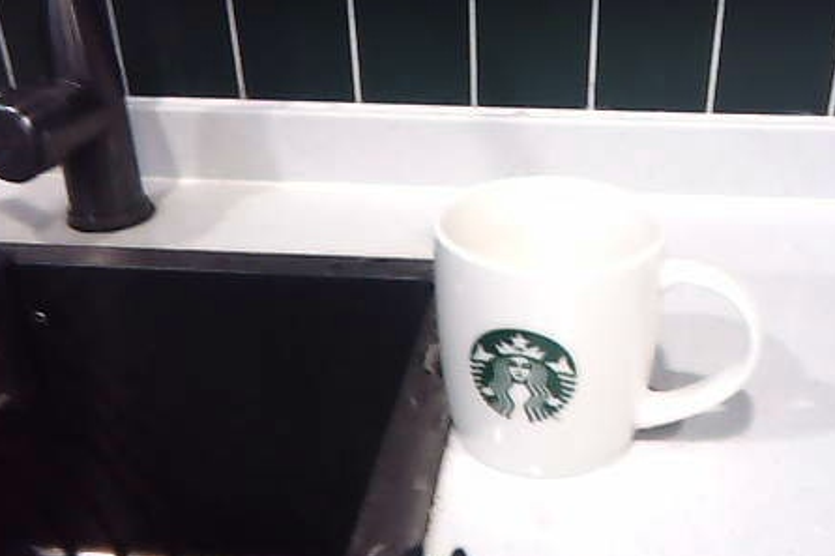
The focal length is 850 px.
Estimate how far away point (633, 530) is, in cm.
29.8
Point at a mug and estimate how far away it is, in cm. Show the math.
Position in the image: (551, 332)
Endpoints: (438, 337), (753, 306)
Size in pixels = √((753 - 438)² + (337 - 306)²) = 317 px
Physical size ≈ 11.5 cm
Distance from the camera = focal length × physical size / size in pixels = 850 × 11.5 / 317 = 30.8 cm
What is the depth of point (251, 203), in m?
0.553
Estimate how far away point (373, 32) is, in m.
0.546
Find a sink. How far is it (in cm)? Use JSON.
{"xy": [199, 425], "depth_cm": 49.5}
